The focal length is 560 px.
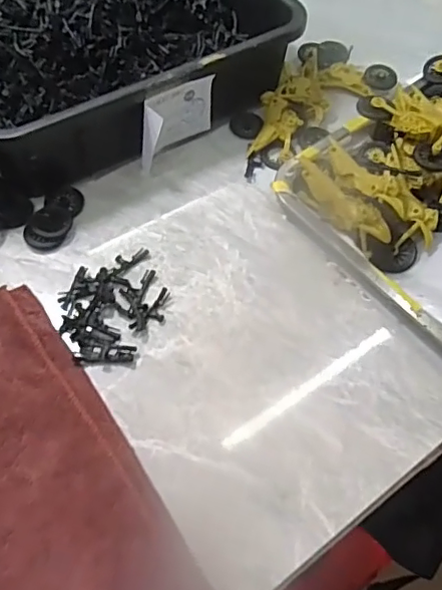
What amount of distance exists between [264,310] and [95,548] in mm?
231

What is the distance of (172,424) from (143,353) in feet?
0.21

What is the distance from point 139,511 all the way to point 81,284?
0.20 m

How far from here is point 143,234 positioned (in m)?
0.54

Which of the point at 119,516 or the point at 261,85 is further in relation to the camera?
the point at 261,85

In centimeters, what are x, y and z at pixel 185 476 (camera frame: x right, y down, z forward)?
(-2.7, 13.5, 42.8)

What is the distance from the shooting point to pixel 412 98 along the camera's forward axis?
567mm

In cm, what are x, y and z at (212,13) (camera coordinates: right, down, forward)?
(-1.0, -33.6, 65.0)

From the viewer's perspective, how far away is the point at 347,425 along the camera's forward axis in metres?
0.45

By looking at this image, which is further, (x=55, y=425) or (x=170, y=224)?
(x=170, y=224)

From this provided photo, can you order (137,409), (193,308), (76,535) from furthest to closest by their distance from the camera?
(193,308) → (137,409) → (76,535)

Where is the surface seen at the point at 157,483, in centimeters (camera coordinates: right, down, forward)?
(-4.7, 13.9, 42.3)

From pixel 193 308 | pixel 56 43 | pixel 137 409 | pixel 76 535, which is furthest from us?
pixel 56 43

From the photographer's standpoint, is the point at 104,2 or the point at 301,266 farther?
the point at 104,2

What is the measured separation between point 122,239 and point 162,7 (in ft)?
0.99

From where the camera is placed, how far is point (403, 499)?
2.564 feet

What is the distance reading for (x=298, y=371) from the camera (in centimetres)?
47.8

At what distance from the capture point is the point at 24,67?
573 mm

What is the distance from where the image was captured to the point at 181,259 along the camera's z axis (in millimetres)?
524

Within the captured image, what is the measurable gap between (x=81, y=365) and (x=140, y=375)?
0.05 meters

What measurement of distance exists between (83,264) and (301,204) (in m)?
0.22

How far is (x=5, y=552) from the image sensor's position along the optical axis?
0.39 metres

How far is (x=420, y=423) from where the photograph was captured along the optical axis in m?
0.46
